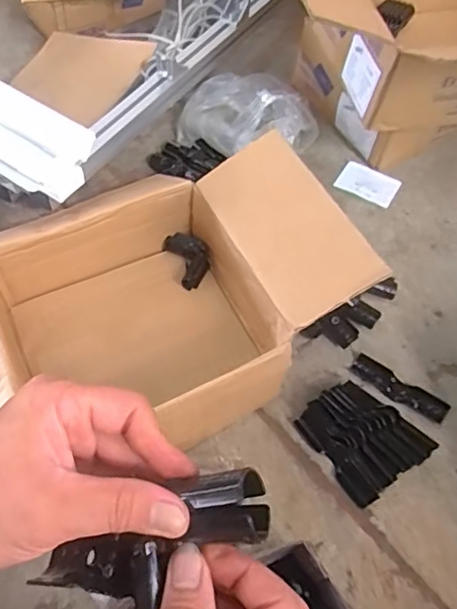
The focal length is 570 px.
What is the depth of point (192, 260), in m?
0.848
